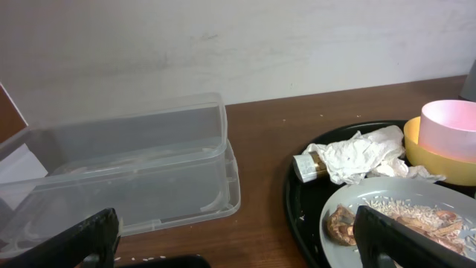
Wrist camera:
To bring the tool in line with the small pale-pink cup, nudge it right.
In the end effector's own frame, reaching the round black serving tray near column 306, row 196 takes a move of 3.6 inches right, 5.7 inches down and 7.2 inches forward.
